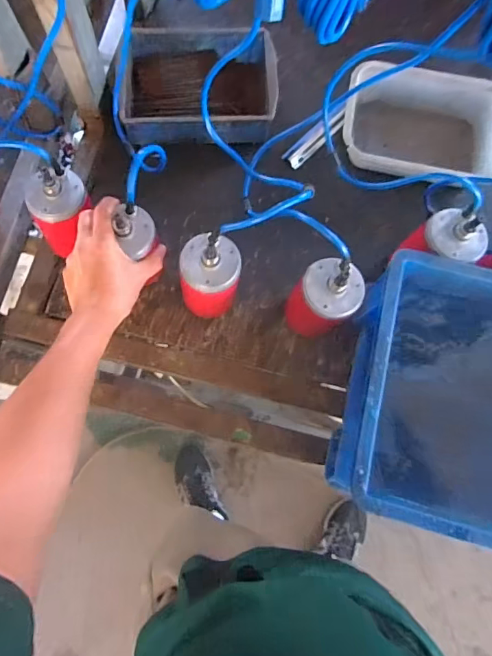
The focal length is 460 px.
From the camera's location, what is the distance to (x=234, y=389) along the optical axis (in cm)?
65.8

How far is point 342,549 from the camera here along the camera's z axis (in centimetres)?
129.1

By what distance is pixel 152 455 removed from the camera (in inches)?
52.23

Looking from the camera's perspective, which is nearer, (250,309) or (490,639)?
(250,309)

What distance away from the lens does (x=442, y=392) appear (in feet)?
2.30

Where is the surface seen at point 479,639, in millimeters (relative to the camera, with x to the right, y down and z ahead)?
(589, 783, 1337)

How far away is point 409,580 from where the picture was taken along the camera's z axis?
1.35 meters

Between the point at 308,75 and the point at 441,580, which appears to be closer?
the point at 308,75

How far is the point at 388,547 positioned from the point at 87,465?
842mm

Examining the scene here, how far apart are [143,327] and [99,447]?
786mm

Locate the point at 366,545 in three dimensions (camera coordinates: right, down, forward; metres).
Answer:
(0.311, 0.563, 1.328)

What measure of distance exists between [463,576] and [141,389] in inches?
44.95

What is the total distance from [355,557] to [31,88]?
51.42 inches

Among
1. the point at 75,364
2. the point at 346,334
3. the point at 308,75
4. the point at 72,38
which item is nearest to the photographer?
the point at 75,364

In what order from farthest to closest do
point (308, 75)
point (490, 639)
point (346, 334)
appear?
point (490, 639) > point (308, 75) > point (346, 334)

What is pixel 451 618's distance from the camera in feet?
4.45

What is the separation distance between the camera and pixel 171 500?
1.31 m

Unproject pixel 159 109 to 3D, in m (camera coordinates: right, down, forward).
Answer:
(-0.149, -0.373, 0.737)

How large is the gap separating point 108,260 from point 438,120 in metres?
0.61

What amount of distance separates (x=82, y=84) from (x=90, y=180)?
0.15 m

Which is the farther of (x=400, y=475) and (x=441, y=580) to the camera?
(x=441, y=580)

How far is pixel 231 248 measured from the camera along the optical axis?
1.799ft

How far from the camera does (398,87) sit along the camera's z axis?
2.431 feet
